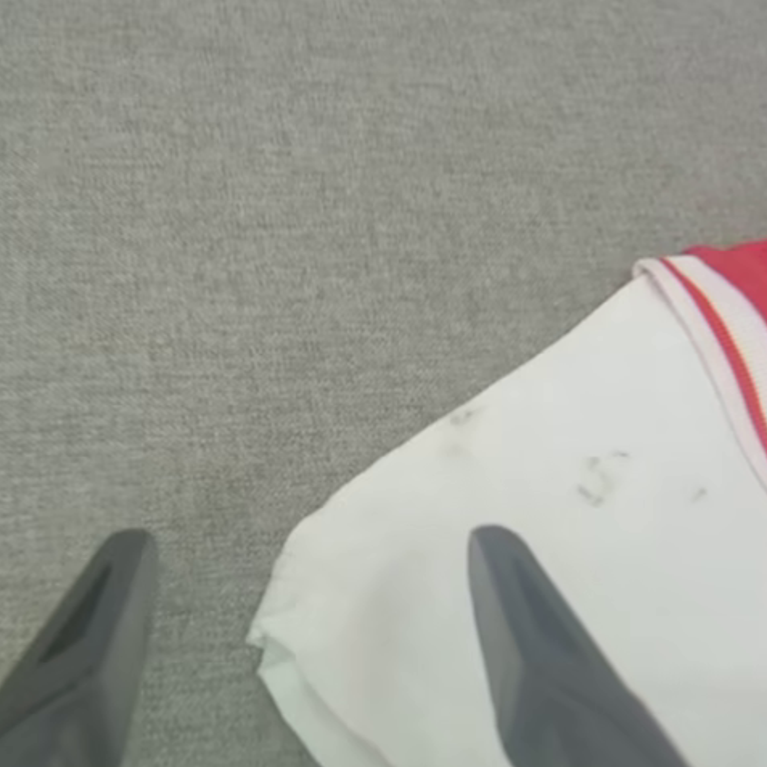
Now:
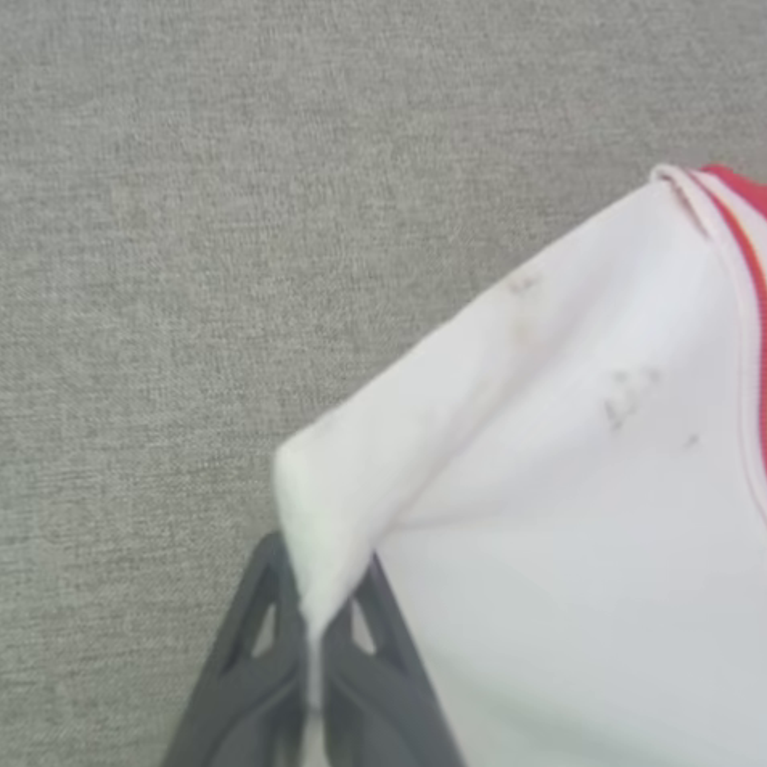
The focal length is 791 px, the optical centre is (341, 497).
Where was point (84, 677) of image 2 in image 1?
out of view
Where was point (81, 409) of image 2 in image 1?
out of view
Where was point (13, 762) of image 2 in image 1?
out of view
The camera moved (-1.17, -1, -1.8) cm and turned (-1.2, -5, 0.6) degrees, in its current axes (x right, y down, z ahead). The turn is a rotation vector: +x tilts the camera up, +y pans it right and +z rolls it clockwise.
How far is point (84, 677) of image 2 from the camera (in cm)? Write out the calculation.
In image 1: out of view, so can't triangulate
Estimated depth ≈ 16.0 cm
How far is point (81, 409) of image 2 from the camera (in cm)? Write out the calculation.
In image 1: out of view, so can't triangulate
Estimated depth ≈ 17.6 cm
